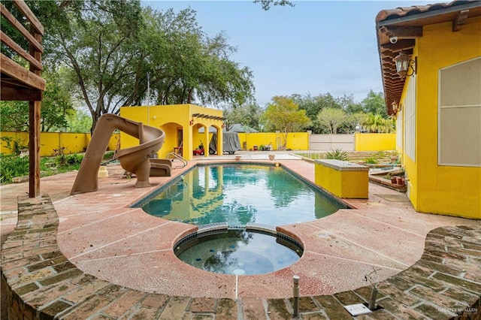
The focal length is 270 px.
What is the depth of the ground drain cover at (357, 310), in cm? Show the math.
Edges: (343, 306), (372, 311)
Real span ≈ 20.7 cm
Span in pixels = √((372 − 343)² + (311 − 306)²) = 29 px
Distance from the camera = focal length × real span ÷ span in pixels = 270 × 20.7 ÷ 29 = 192.7 cm
